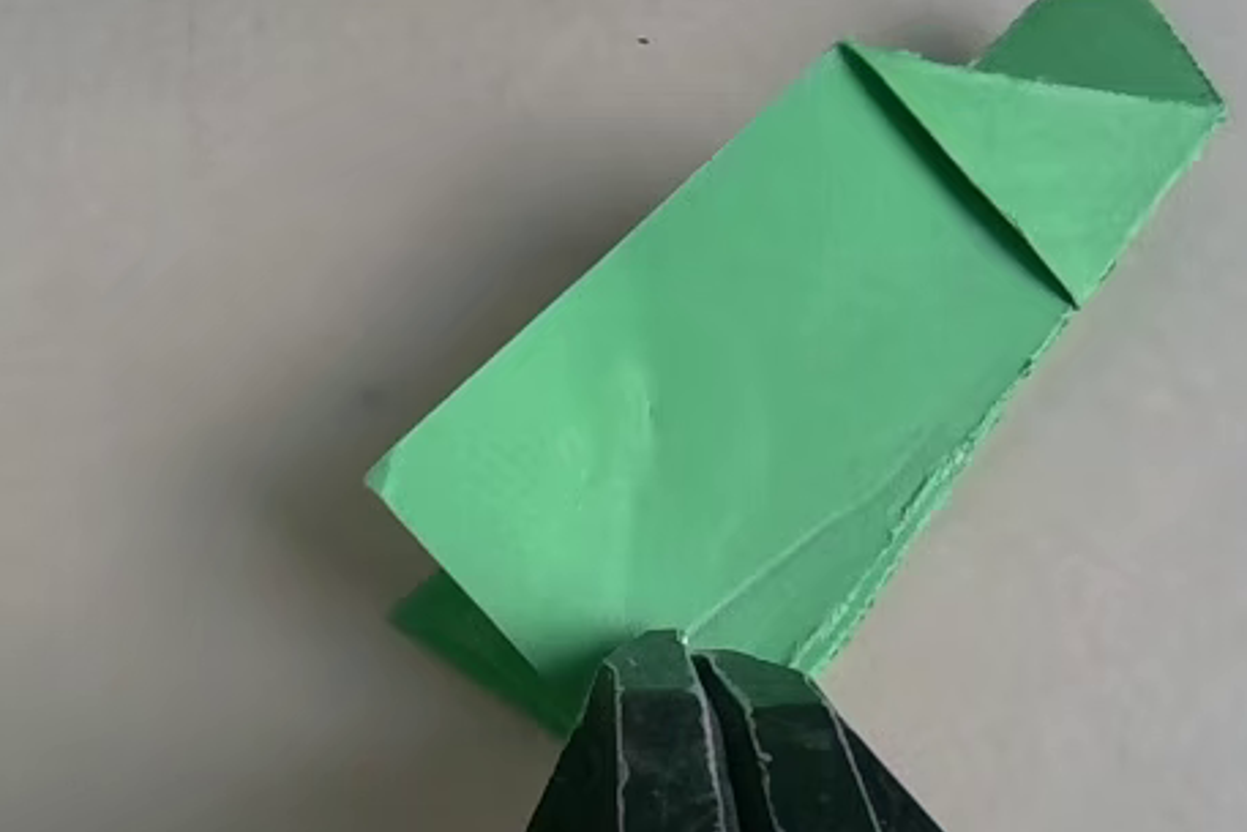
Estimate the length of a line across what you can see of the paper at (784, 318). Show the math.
True size ≈ 4.5 cm
Edge pixels: (673, 196), (945, 495)
Size in pixels = √((945 − 673)² + (495 − 196)²) = 404 px
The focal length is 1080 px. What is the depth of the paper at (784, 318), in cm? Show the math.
Depth = focal length × true size / size in pixels = 1080 × 4.5 / 404 = 12.0 cm
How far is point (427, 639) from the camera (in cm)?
11.2
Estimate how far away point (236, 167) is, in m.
0.144
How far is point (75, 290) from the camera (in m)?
0.132
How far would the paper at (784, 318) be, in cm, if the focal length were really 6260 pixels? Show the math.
Depth = focal length × true size / size in pixels = 6260 × 4.5 / 404 = 69.7 cm
